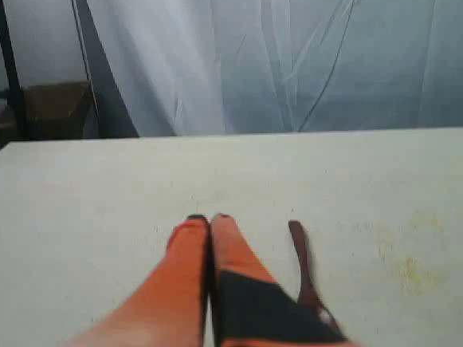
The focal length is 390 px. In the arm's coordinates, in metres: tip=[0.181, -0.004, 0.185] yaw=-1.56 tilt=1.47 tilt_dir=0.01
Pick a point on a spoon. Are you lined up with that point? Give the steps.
Spoon: at (301, 263)
Spot straight below the gripper: below the image
Offset right in the image ≈ 0.085 m
Offset up in the image ≈ 0.210 m
Image right, in the arm's axes = (cos(yaw), sin(yaw)) = (cos(-1.56), sin(-1.56)) = (0.011, -1.000)
Image up, in the arm's axes = (-sin(yaw), cos(yaw)) = (1.000, 0.011)
Move = offset right × image right + offset up × image up = 0.085 × (0.011, -1.000) + 0.210 × (1.000, 0.011) = (0.211, -0.083) m
New position = tip + move = (0.181, -0.004) + (0.211, -0.083) = (0.392, -0.087) m
Length of the move = √(0.211² + (-0.083)²) = 0.227 m
Lined up (within 0.02 m)? 0.227 ≥ 0.02, so no
